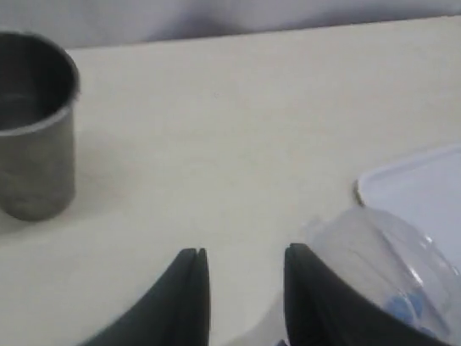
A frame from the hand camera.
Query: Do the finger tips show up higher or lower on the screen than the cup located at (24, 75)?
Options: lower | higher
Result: lower
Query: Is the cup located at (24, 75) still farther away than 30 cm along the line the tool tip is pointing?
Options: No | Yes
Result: No
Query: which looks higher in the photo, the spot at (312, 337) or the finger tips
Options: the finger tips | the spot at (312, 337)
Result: the finger tips
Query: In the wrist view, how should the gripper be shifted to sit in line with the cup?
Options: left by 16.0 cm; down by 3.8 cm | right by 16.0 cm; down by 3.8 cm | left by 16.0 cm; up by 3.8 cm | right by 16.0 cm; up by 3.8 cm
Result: left by 16.0 cm; up by 3.8 cm
